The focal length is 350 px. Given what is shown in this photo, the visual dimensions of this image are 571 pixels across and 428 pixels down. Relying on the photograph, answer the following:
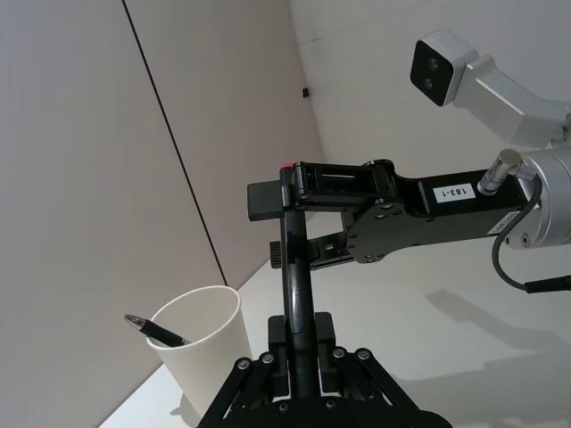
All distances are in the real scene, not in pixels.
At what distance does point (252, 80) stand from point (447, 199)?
49.5 cm

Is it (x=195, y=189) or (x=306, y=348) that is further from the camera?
(x=195, y=189)

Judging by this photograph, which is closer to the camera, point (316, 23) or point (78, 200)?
point (78, 200)

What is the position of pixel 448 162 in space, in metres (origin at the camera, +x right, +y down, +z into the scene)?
(0.314, -0.089, 0.682)

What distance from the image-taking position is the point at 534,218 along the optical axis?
0.19 m

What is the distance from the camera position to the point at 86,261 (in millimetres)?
371

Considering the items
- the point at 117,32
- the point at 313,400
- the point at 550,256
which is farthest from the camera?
the point at 550,256

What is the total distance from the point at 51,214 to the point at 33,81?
0.423 ft

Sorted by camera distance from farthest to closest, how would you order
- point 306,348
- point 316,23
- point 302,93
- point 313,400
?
point 302,93
point 316,23
point 306,348
point 313,400

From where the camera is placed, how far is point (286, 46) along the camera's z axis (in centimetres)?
69.7

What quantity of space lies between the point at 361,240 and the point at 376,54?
0.56 metres

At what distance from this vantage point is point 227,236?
0.55m

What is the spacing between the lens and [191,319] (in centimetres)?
35.5

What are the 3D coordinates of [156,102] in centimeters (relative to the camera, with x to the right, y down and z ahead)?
(-16.8, -13.6, 45.1)

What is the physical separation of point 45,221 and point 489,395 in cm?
44.1

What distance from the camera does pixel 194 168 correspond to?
50.2 cm

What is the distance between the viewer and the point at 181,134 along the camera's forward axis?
1.584 feet

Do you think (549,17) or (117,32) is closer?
(117,32)

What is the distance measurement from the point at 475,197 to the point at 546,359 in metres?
0.24

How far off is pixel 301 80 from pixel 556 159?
2.013ft

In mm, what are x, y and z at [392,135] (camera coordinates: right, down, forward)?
(213, -147, 712)

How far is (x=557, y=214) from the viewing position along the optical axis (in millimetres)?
186

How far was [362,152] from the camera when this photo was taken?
762 millimetres
